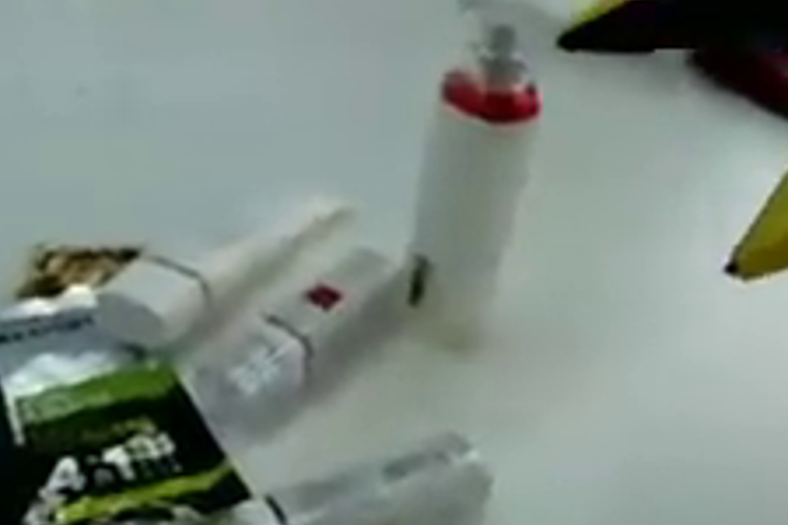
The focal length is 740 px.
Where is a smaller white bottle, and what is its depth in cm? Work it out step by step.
Pixel: (485, 113)
Opposite edges: (424, 169), (520, 192)
Apparent span = sqrt((520 - 424)^2 + (192 - 169)^2) = 99 px
Physical span: about 4.4 cm
Distance = focal length * physical span / apparent span = 740 * 4.4 / 99 = 32.9 cm
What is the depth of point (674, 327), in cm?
41.8
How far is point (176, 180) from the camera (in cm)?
46.7
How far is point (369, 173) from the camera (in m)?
0.525
